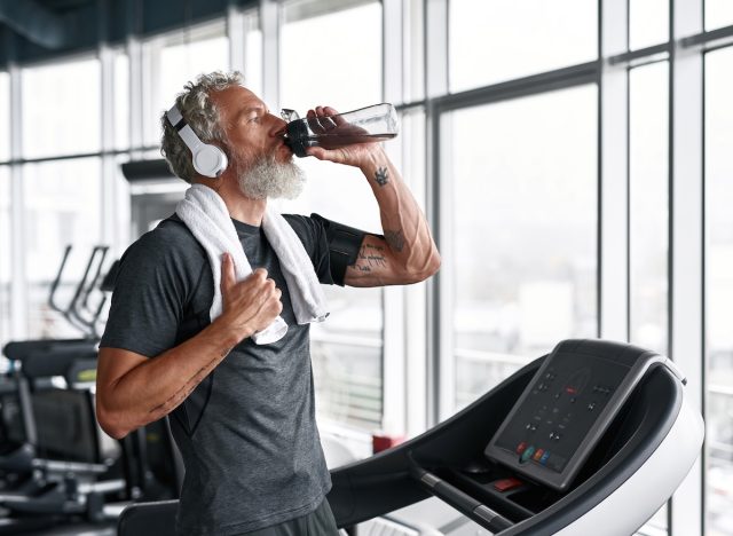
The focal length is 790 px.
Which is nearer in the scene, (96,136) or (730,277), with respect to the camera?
(730,277)

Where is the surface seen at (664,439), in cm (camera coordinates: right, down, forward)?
(50, 29, 134)

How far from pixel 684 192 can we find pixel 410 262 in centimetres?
135

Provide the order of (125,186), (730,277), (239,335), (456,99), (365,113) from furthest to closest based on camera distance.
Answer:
(125,186) > (456,99) > (730,277) > (365,113) > (239,335)

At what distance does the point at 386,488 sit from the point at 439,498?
12cm

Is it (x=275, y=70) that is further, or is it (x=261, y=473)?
(x=275, y=70)

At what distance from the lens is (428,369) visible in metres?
3.87

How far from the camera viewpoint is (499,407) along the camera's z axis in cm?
181

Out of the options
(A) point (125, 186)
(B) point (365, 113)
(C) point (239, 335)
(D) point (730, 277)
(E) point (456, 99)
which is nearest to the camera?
(C) point (239, 335)

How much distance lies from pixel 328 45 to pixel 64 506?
2953 mm

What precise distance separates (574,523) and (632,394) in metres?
0.31

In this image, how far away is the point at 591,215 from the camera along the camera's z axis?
10.9 ft

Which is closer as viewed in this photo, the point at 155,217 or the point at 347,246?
the point at 347,246

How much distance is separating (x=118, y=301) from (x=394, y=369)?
290 cm

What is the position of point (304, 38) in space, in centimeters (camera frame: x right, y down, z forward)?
(-38, -138, 477)

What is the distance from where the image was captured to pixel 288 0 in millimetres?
4656

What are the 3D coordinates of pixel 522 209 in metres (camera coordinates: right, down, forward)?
(1.70, -0.64, 8.59)

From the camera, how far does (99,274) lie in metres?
4.69

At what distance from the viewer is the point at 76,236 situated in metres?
6.45

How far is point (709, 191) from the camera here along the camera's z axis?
2.62 m

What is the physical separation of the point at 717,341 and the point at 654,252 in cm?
38

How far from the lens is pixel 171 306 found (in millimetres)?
1269

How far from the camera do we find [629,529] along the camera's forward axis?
1353mm
